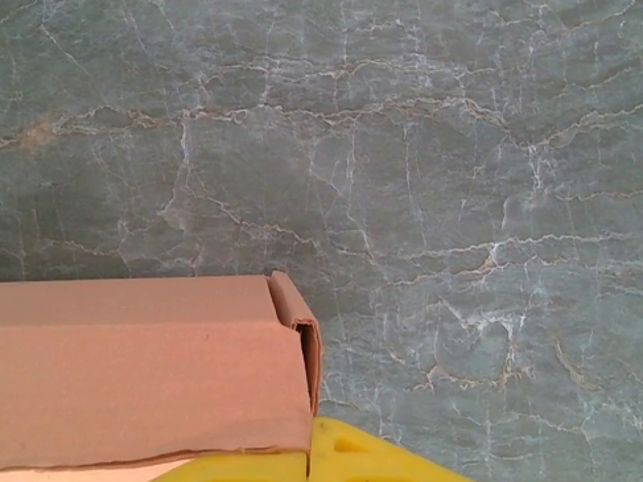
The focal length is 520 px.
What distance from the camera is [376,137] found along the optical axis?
0.217 meters

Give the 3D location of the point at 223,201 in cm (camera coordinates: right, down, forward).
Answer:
(-4.1, -1.6, 21.5)

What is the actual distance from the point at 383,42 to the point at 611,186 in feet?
0.374

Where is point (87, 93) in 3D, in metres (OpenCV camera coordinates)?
(-0.098, -0.062, 0.214)

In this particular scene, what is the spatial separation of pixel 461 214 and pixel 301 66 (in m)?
0.091

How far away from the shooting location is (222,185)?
0.706 ft

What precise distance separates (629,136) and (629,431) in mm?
125

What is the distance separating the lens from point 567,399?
0.717 ft

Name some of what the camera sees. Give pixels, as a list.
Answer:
- paper box (83, 375)

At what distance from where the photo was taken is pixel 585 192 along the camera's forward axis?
0.720ft

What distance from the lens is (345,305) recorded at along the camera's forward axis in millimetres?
216

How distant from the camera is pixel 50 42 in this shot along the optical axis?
8.41 inches

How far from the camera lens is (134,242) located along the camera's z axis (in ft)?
0.702

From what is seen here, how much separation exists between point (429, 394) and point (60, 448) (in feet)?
0.530

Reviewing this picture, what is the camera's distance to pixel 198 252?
0.215 metres
